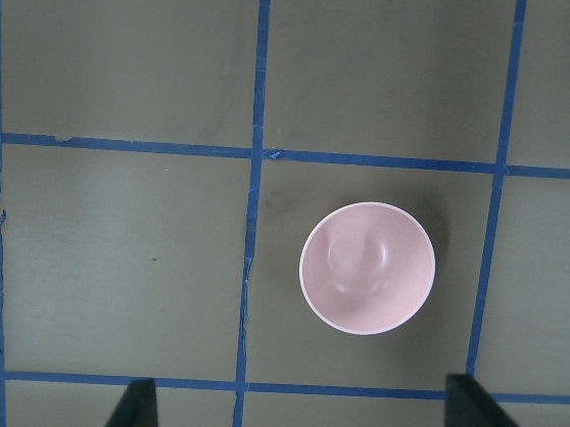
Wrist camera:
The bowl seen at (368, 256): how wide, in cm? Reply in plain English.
The real width of the bowl seen at (368, 256) is roughly 11.8 cm.

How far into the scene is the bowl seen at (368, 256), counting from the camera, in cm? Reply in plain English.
Along the camera's viewing axis, the bowl seen at (368, 256) is 46.7 cm out.

